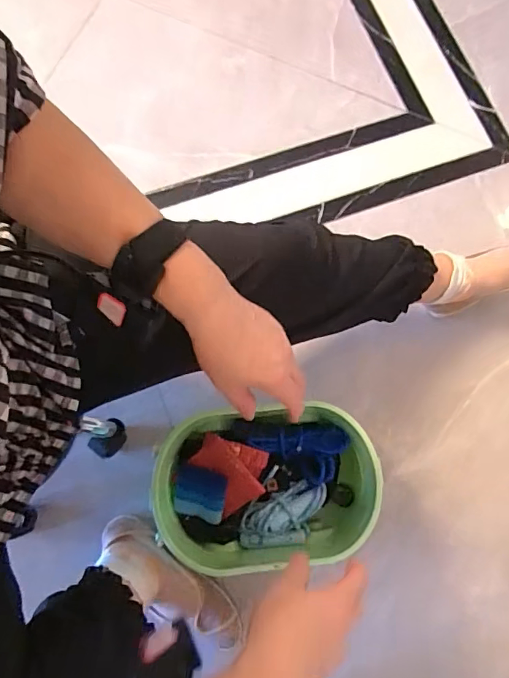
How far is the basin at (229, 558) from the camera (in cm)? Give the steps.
Edges: (150, 486), (383, 486)
Physical size ≈ 33.4 cm
Size in the image = 383 - 150 = 233 px
Focal length ≈ 470 px
Depth = focal length * physical size / size in the image = 470 * 33.4 / 233 = 67.4 cm
